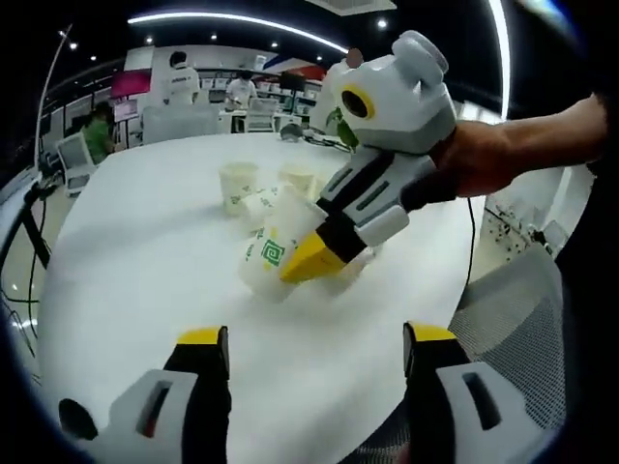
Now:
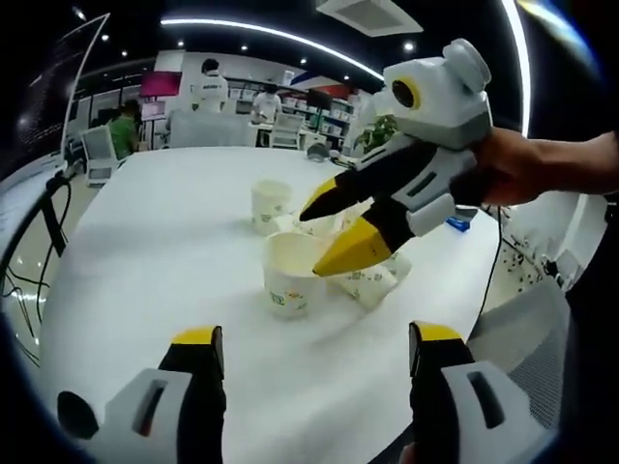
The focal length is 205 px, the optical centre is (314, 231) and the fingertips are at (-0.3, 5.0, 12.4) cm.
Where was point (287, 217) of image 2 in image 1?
[256, 197]
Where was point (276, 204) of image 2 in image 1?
[243, 185]
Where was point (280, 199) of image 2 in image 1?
[247, 179]
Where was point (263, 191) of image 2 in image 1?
[230, 173]
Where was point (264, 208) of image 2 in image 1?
[233, 190]
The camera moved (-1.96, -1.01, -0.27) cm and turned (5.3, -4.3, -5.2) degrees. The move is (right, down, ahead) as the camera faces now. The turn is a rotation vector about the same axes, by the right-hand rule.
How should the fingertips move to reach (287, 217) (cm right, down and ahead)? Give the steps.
In image 1: (256, 197)
Lens distortion: too large to triangulate
Depth by eye ≈ 31.8 cm
Right of the camera = (x - centre x) * depth / focal length = (287 - 314) * 31.8 / 205 = -4.2 cm
Down from the camera = (y - centre y) * depth / focal length = (217 - 231) * 31.8 / 205 = -2.2 cm
Offset = (right, down, depth) - fingertips = (-4.2, -2.2, 31.8) - (-0.3, 5.0, 12.4) = (-3.9, -7.2, 19.4) cm
Would closing now pinch that exact spot? no
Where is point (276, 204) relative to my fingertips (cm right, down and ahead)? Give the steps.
In image 1: (243, 185)
Lens distortion: too large to triangulate
Depth by eye ≈ 33.0 cm
Right of the camera ≈ -6.3 cm
Down from the camera ≈ -4.5 cm
Offset = (right, down, depth) - fingertips = (-6.3, -4.5, 33.0) - (-0.3, 5.0, 12.4) = (-6.0, -9.5, 20.6) cm
Would closing now pinch that exact spot? no
